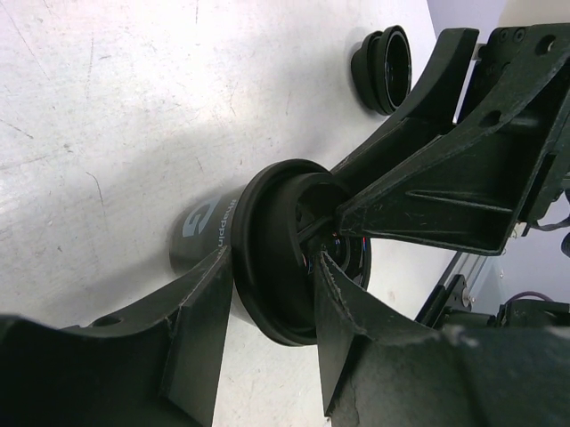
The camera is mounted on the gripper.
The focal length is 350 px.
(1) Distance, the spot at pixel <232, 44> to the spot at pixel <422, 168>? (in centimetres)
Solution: Around 18.4 cm.
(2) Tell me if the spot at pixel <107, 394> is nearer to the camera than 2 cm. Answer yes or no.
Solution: No.
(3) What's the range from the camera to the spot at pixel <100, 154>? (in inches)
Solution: Around 7.7 in.
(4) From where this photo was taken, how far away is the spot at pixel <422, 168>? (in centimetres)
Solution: Around 15.5 cm.
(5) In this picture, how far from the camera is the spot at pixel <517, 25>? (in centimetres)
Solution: Around 17.0 cm.
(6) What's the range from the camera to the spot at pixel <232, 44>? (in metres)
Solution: Around 0.264 m.
